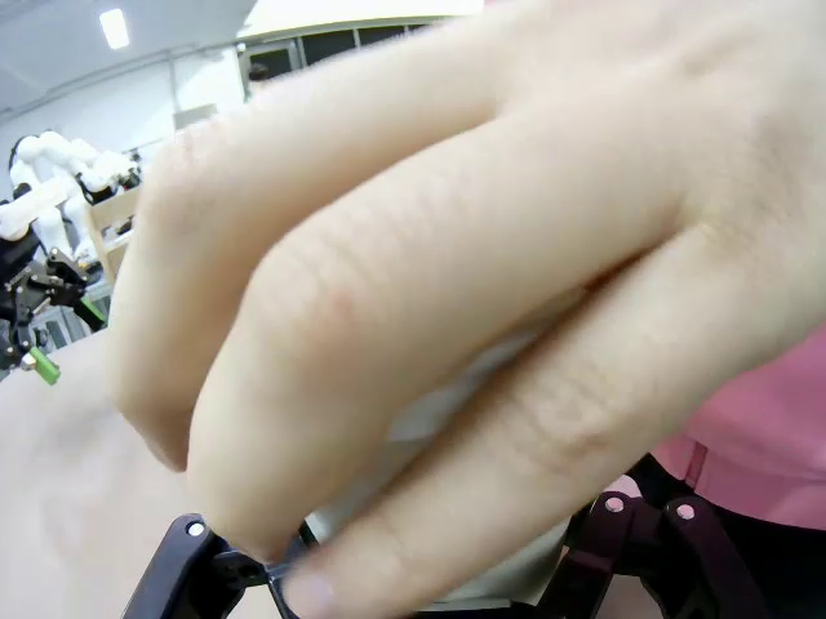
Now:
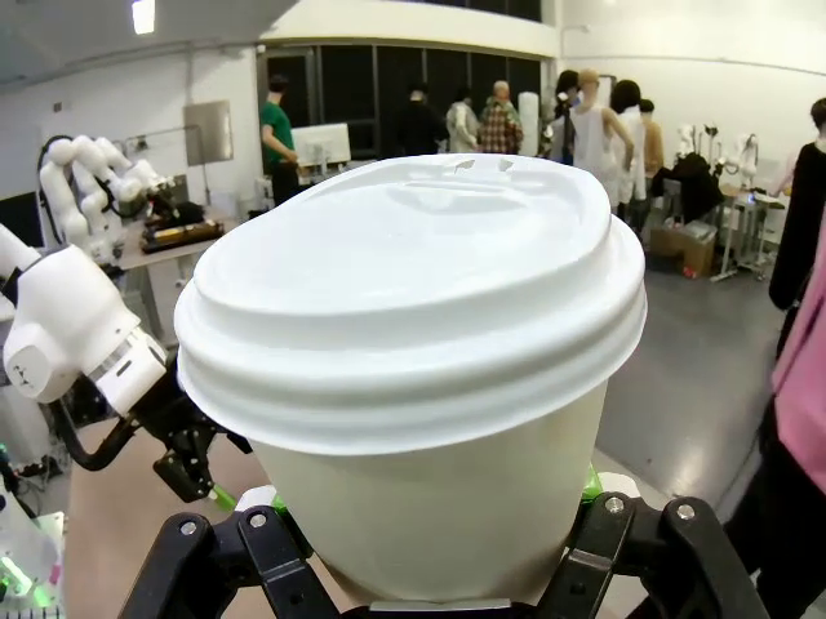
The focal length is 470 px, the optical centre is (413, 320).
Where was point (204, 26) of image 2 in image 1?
[179, 31]
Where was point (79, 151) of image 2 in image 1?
[45, 146]
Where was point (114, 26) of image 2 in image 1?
[87, 43]
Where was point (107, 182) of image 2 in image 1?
[79, 175]
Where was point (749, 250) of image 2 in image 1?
hidden
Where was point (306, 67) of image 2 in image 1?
[290, 60]
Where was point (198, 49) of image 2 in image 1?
[178, 56]
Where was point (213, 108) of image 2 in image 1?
[201, 112]
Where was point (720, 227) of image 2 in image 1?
hidden
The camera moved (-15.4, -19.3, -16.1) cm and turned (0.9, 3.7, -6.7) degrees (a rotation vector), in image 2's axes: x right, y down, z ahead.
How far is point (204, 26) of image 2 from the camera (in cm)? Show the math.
Match in image 1: (179, 31)
Lens distortion: too large to triangulate
Estimated depth ≈ 405.1 cm
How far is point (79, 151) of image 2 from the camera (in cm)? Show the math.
Match in image 1: (45, 146)
Lens distortion: too large to triangulate
Estimated depth ≈ 153.4 cm
